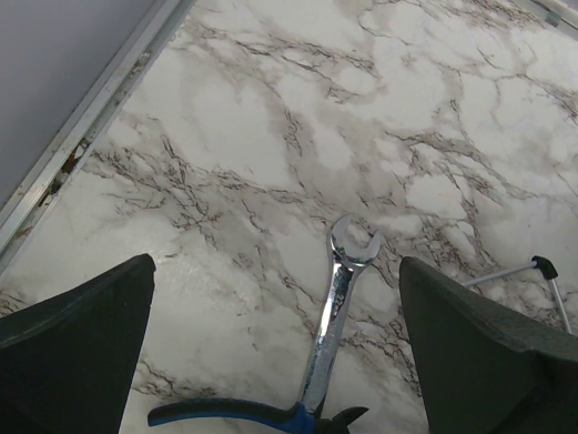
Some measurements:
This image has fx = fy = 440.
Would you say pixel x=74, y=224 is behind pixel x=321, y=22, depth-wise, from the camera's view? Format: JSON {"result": false}
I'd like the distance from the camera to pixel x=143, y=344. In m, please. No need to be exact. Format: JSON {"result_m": 0.31}
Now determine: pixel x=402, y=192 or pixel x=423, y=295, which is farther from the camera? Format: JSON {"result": "pixel x=402, y=192"}
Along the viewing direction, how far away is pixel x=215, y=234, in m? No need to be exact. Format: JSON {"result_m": 0.33}
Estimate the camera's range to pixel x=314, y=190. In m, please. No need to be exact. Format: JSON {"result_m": 0.36}
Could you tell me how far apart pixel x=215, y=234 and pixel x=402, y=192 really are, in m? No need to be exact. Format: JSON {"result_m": 0.16}
